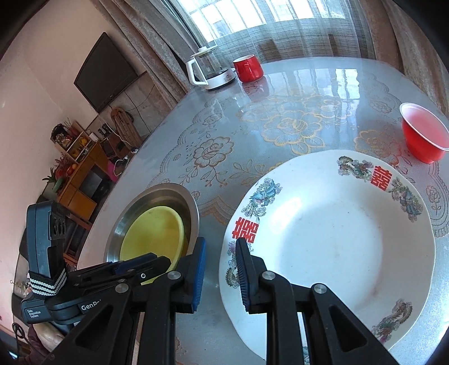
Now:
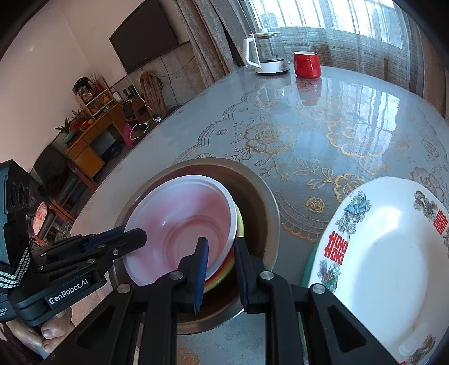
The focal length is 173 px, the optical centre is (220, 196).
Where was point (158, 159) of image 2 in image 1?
[133, 192]
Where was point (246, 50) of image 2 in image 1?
[190, 72]
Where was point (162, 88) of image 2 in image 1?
[133, 120]
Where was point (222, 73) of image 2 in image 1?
[183, 95]
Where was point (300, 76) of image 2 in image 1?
[244, 81]
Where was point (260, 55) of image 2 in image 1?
[205, 72]
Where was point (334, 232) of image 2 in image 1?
[241, 218]
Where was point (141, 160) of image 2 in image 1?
[121, 195]
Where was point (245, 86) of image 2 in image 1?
[197, 106]
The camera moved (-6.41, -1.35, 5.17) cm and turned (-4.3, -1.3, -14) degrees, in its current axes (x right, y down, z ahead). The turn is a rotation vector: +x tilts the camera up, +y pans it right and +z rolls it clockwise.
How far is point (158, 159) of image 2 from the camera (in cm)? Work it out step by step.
Same point in image 1: (133, 192)
Lens distortion: too large to triangulate
Estimated depth ≈ 32.7 cm
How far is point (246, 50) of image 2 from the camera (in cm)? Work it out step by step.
Same point in image 1: (190, 72)
Lens distortion: too large to triangulate
Estimated depth ≈ 40.8 cm
